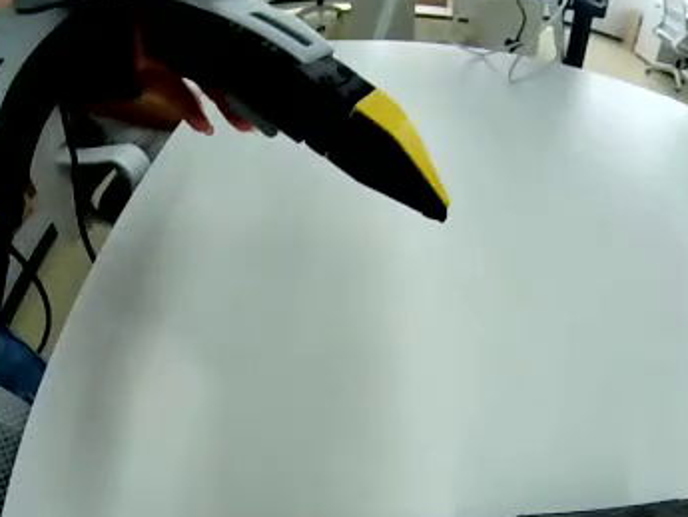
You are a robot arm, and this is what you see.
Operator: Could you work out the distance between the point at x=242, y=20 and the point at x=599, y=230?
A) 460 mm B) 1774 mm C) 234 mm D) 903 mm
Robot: C)
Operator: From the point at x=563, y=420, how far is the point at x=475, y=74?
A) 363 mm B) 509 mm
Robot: A)
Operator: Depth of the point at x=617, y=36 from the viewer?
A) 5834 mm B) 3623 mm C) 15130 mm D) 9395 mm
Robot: B)
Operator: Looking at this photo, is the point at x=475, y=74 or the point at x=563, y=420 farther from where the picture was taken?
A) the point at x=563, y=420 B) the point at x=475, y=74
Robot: B)
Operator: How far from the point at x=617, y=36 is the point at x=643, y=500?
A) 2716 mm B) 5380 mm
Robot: B)
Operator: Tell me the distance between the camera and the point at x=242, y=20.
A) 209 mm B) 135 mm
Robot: B)
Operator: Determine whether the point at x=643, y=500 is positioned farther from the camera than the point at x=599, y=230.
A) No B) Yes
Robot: A)
